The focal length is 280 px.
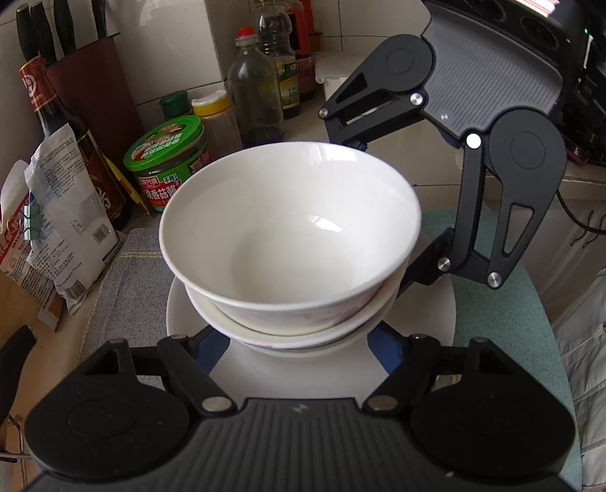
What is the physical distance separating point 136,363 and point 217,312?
3.8 centimetres

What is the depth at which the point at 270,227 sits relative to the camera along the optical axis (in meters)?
0.159

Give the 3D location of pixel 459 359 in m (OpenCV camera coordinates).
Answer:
(0.064, 0.042, 0.094)

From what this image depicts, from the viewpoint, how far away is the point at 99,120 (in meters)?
0.250

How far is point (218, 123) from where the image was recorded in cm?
31.5

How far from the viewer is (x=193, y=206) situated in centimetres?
12.8

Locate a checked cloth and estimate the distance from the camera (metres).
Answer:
[125,272], 0.248 metres

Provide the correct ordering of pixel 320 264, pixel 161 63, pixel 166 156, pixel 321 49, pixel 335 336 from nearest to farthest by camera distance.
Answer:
pixel 335 336 → pixel 320 264 → pixel 166 156 → pixel 161 63 → pixel 321 49

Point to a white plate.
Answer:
[303,375]

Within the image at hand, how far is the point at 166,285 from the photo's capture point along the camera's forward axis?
237 mm

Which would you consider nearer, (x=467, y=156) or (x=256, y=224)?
(x=467, y=156)

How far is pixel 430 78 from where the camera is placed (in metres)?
0.118

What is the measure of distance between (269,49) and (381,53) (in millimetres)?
311

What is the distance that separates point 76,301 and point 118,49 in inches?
13.50

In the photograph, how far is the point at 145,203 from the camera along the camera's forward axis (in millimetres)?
307

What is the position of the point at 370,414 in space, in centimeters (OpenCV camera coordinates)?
(1.6, 3.7, 5.5)

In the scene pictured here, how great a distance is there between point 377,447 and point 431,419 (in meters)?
0.015

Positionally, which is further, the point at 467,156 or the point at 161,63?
the point at 161,63

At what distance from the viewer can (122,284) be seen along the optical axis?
0.240 meters
